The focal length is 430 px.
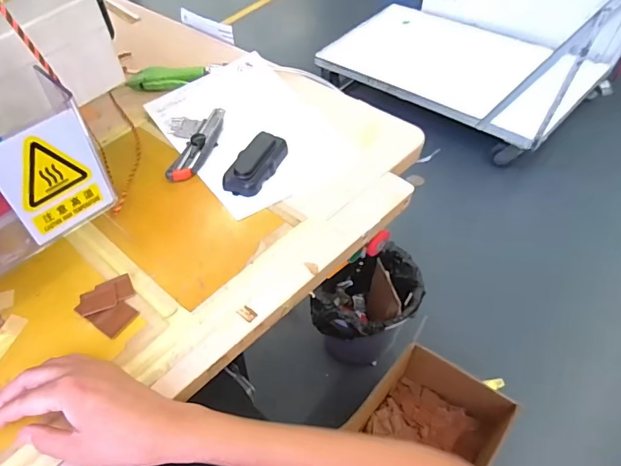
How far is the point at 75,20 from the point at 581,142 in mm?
2043

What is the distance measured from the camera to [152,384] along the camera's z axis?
1.247 feet

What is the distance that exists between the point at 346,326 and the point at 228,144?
21.83 inches

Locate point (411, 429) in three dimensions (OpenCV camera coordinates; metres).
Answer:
(0.245, 0.488, 1.050)

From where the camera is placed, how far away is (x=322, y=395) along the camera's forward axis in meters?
1.234

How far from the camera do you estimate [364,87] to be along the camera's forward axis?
84.42 inches

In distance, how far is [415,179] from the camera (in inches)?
67.44

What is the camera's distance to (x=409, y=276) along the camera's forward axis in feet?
3.716

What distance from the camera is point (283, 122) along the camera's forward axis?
2.183 feet

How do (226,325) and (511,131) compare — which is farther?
(511,131)

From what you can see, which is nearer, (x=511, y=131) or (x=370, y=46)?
(x=511, y=131)

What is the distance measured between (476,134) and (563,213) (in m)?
0.629

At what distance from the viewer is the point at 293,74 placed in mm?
745

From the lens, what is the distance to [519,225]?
6.654 ft

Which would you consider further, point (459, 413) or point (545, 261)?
point (545, 261)

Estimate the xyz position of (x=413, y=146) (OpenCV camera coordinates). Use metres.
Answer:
(0.131, -0.111, 0.617)

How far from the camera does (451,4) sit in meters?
2.277

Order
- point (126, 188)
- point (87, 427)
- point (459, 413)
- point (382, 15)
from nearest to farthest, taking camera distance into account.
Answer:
point (87, 427) → point (126, 188) → point (459, 413) → point (382, 15)

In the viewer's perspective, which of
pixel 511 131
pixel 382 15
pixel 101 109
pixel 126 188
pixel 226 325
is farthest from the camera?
pixel 382 15

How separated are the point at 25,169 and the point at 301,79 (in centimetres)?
50.8

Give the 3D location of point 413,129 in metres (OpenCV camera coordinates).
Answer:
(0.134, -0.136, 0.634)

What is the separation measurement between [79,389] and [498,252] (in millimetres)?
2062

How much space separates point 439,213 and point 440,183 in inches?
5.45
